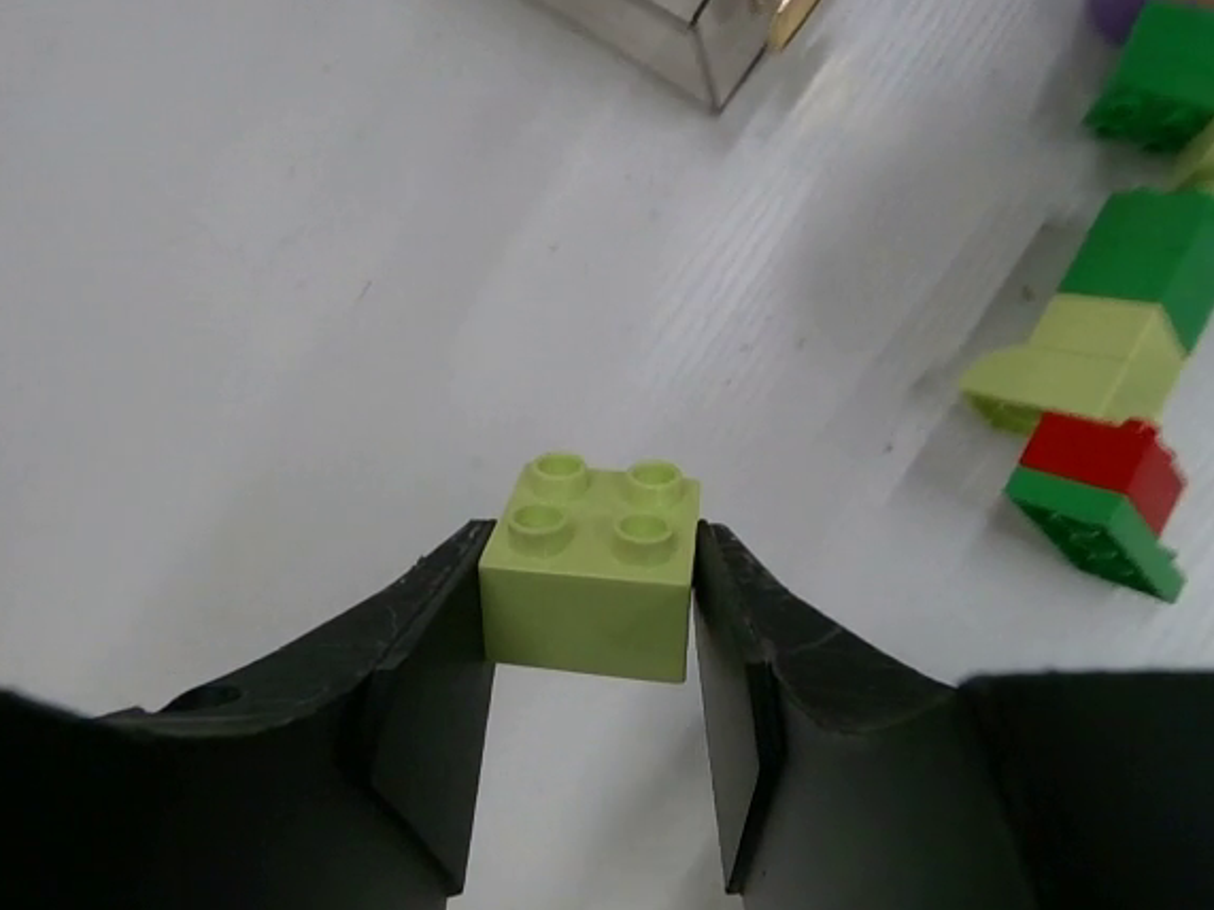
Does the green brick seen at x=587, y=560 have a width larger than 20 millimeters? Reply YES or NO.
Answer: YES
